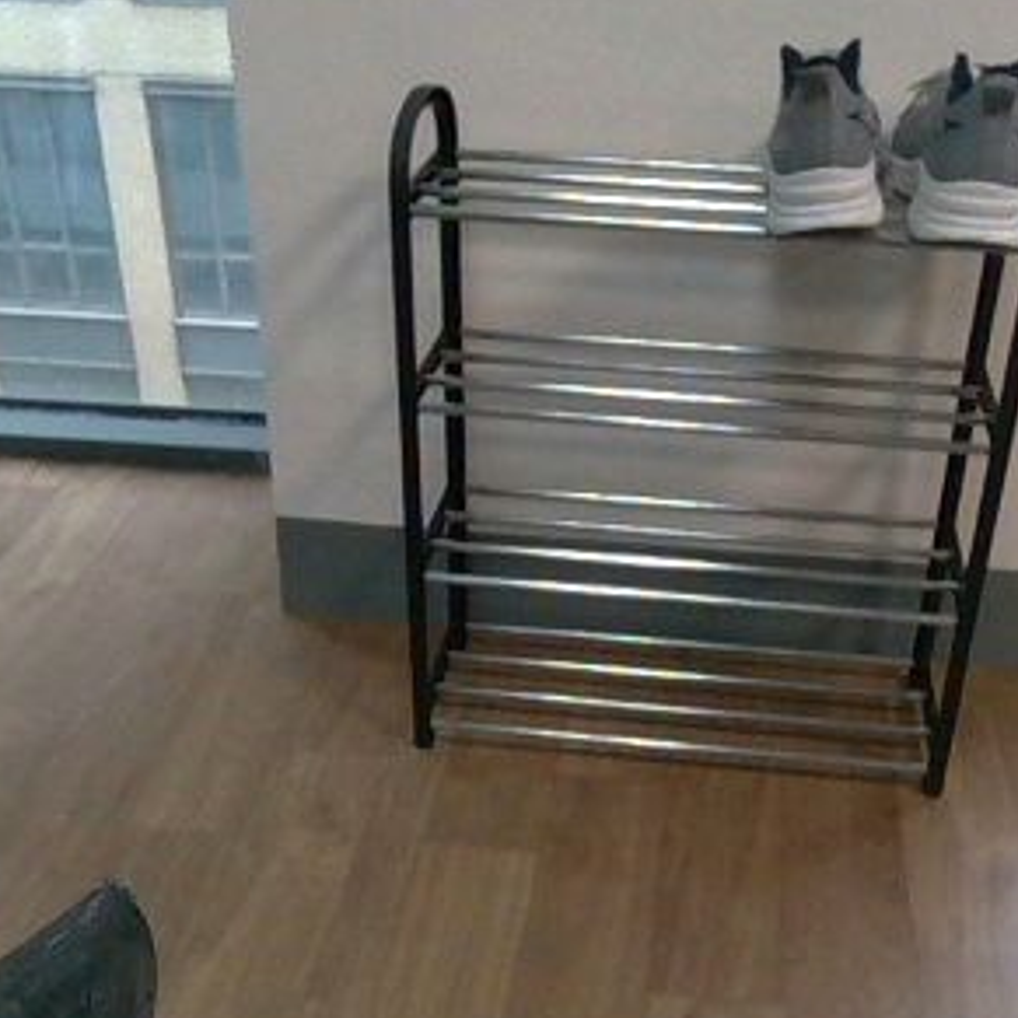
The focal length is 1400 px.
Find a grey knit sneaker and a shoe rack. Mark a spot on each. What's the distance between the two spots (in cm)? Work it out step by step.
Grey knit sneaker: at (820, 169), depth ~ 97.7 cm
Shoe rack: at (666, 666), depth ~ 133.7 cm
Offset in the image plane ~ 36.5 cm
Depth offset = 133.7 - 97.7 = 36.0 cm
Straight-line distance = sqrt(offset in the image plane**2 + depth offset**2) = sqrt(36.5**2 + 36.0**2) = 51.3 cm
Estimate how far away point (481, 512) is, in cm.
135.8
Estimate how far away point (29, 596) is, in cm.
144.4
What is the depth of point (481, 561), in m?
1.371
